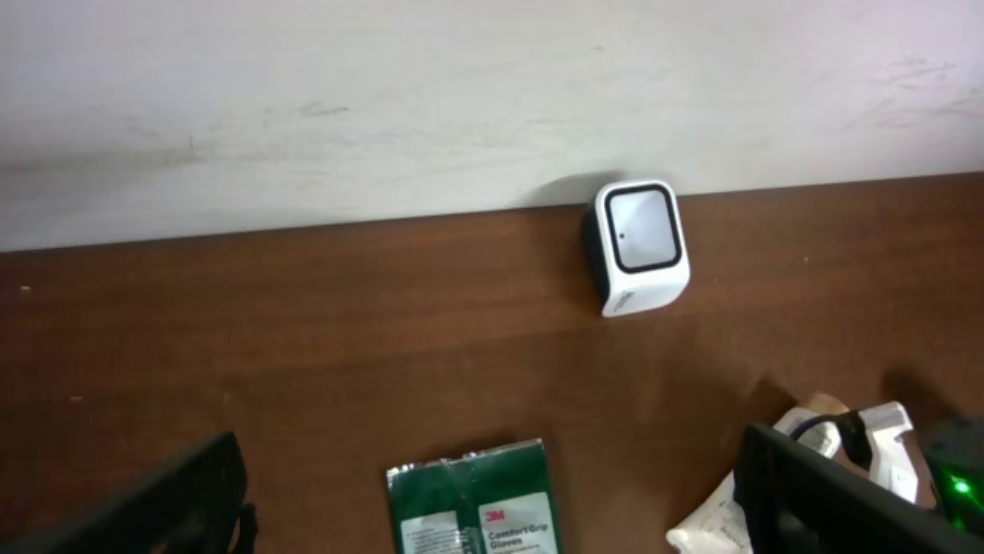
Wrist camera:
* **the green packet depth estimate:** 43.8 centimeters.
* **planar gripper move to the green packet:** Left 2.0 centimeters, down 29.6 centimeters.
